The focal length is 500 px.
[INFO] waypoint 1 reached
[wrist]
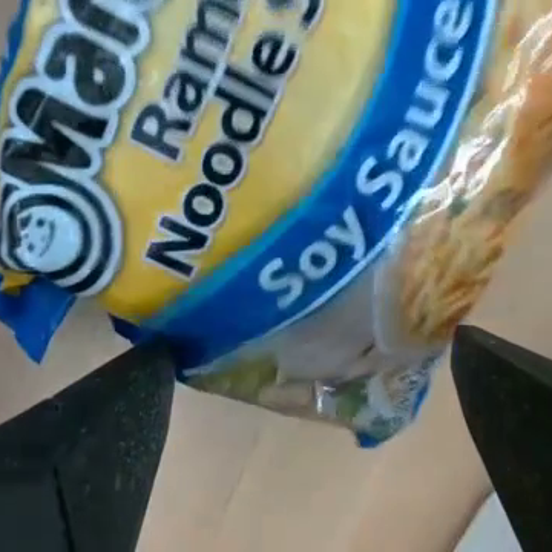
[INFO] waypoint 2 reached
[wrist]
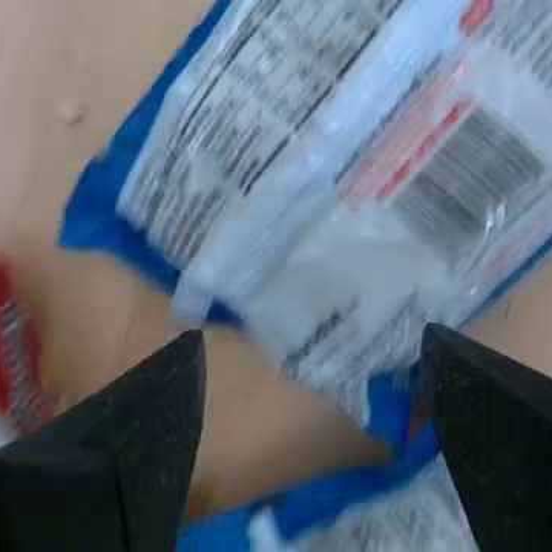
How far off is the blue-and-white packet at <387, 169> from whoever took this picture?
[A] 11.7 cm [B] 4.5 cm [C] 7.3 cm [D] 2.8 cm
A
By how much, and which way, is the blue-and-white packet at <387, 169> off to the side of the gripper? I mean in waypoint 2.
1.9 cm right
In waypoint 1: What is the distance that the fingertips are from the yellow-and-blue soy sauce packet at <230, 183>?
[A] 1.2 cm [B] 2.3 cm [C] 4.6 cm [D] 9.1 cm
C
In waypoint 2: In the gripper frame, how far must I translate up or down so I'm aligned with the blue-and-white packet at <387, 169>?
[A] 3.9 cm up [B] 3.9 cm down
A
